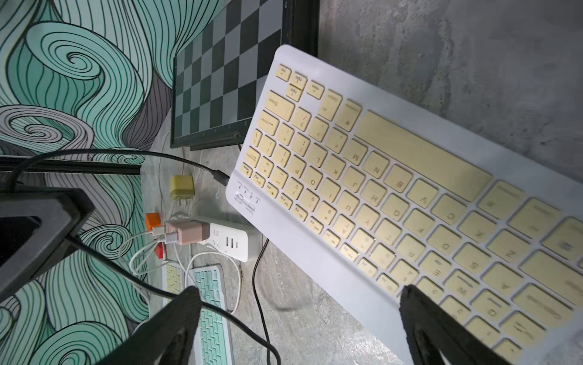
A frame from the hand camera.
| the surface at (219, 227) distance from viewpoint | 0.322m |
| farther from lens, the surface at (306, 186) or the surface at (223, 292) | The surface at (223, 292) |
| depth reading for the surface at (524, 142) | 0.129m |
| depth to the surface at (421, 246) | 0.135m |
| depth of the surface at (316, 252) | 0.173m |
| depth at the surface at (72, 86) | 0.486m |
